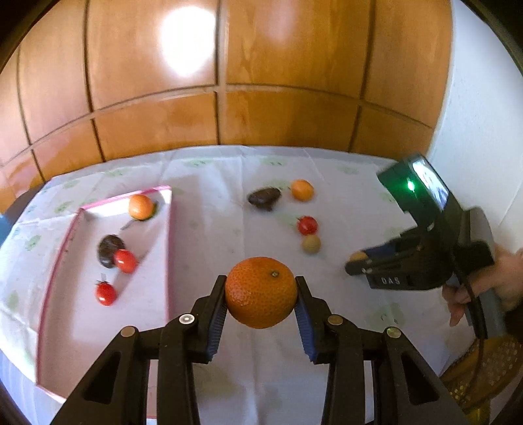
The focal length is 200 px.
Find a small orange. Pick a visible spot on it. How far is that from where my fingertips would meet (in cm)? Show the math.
Where the fingertips would meet: pixel (259, 280), depth ≈ 13.1 cm
Small orange: pixel (260, 285), depth ≈ 8.9 cm
Forward = object depth - fingertip depth = 8.9 - 13.1 = -4.2 cm
Right of the fingertips ≈ 0.0 cm
Down from the fingertips ≈ -0.8 cm
Straight-line distance = sqrt(forward^2 + right^2 + down^2) = sqrt((-4.2)^2 + 0.0^2 + (-0.8)^2) = 4.3 cm
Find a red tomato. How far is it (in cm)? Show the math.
Pixel: (307, 226)
Edges: (296, 225), (317, 225)
Apparent size = 317 - 296 = 21 px
Actual size ≈ 2.9 cm
Depth = focal length * actual size / apparent size = 200 * 2.9 / 21 = 27.6 cm
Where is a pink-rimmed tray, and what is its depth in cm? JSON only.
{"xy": [140, 293], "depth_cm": 18.8}
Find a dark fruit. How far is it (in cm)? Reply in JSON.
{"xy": [111, 242], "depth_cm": 20.2}
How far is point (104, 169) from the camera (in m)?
0.395
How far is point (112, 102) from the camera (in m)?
0.343
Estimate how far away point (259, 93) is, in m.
0.412
